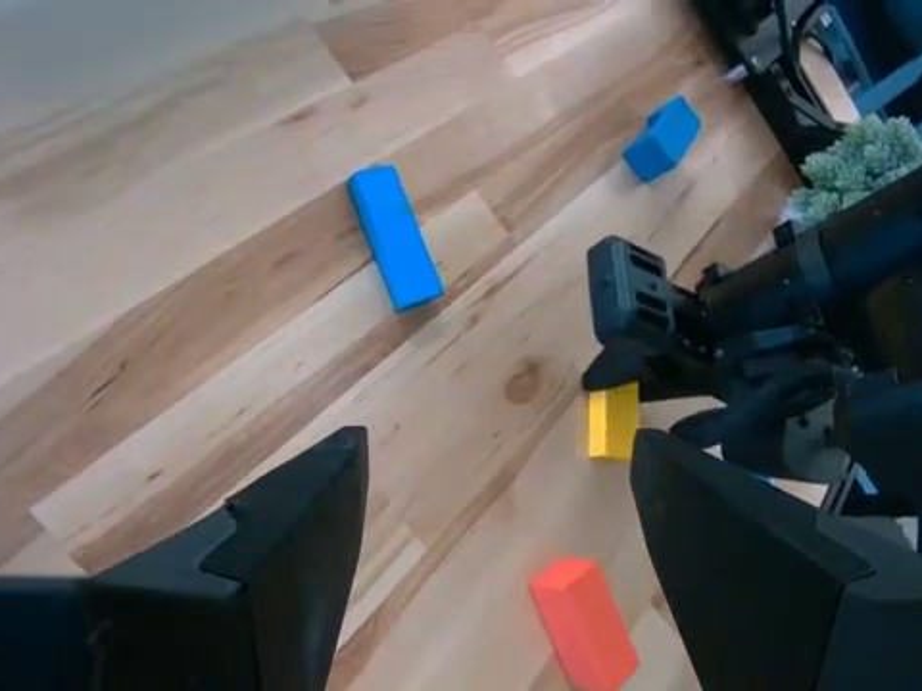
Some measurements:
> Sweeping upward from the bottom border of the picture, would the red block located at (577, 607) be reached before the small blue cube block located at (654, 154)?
yes
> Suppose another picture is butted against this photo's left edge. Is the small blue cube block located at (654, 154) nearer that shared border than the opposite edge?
no
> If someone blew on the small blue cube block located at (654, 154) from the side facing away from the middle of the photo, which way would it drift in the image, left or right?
left
